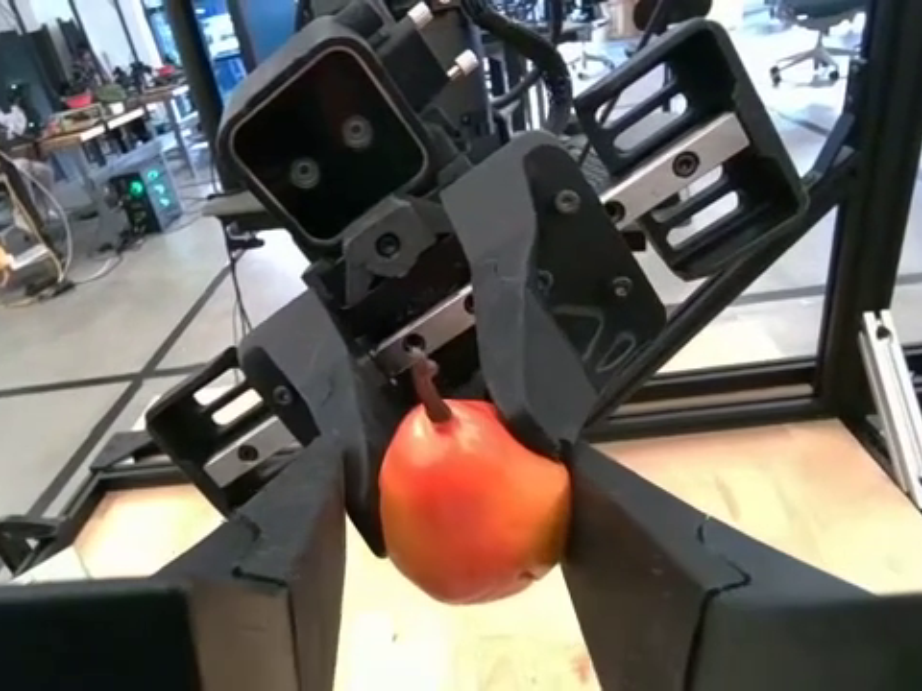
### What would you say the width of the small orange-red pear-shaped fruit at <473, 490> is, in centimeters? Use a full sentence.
A grasp on the small orange-red pear-shaped fruit at <473, 490> requires a jaw opening of about 2.9 cm.

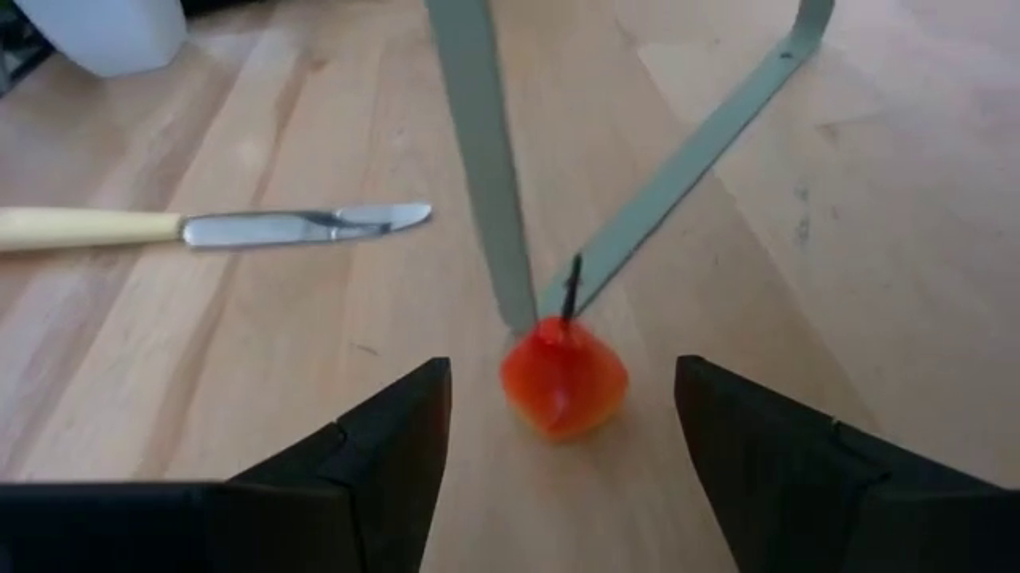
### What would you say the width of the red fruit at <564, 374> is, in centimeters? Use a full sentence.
A grasp on the red fruit at <564, 374> requires a jaw opening of about 2.8 cm.

